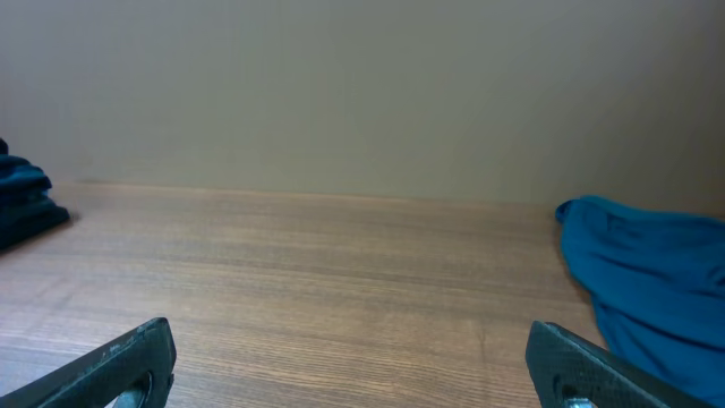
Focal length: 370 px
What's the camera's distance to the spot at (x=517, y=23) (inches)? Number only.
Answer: 19.2
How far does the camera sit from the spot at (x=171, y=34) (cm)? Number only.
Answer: 56.5
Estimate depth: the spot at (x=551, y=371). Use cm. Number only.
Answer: 8.5
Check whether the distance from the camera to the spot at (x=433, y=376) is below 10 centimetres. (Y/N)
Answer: N
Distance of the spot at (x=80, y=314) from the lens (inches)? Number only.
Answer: 14.9
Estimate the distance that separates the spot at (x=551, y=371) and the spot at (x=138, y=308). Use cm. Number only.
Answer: 41.5
